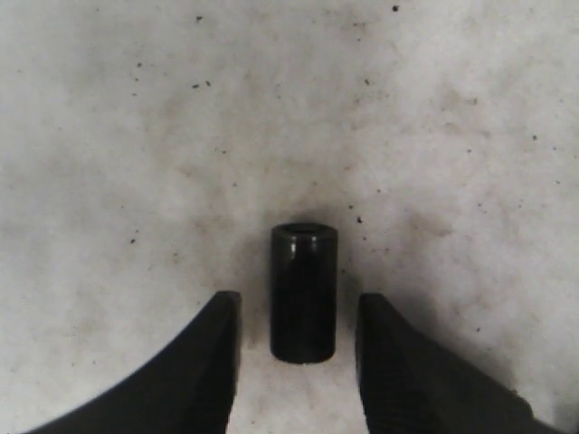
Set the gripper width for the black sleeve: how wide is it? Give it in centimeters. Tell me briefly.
About 2 cm across.

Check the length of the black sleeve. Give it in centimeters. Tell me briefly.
Around 4 cm, longest side.

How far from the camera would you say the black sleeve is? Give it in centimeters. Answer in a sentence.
It's roughly 12 cm from the lens.

